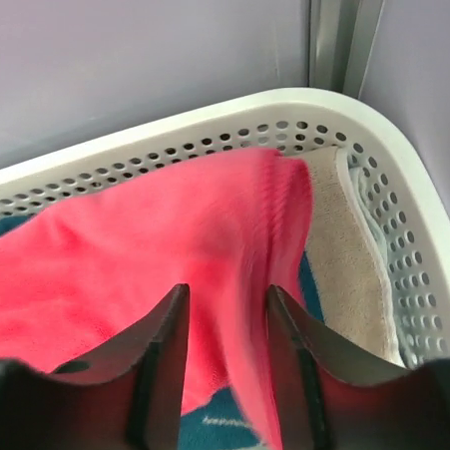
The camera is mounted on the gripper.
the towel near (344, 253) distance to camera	0.24 m
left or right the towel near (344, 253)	right
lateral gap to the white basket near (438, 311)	0.10 m right
